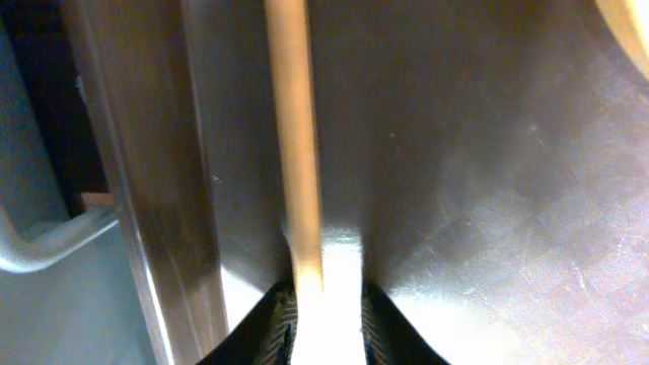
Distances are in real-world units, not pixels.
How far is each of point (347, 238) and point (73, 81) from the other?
2.75 inches

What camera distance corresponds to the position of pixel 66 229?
65mm

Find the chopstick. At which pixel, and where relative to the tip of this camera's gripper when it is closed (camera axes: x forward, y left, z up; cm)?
(294, 142), offset (-2.2, 0.6, 4.3)

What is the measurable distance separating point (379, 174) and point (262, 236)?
0.034 m

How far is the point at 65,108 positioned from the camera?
0.226 ft

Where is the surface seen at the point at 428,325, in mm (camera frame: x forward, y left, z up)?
(99, -30, -43)

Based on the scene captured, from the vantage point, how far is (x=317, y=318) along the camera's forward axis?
0.095m

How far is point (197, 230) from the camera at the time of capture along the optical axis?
3.13 inches

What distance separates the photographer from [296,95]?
0.069 meters

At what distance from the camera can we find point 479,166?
78 millimetres

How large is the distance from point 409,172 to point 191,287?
6.1 centimetres

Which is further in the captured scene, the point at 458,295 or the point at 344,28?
the point at 458,295

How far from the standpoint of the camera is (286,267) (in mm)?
90

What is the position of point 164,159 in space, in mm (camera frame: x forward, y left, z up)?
(69, 34, 5)

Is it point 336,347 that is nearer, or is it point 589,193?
point 589,193

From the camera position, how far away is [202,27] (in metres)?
0.065

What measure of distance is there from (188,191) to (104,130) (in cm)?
2.1
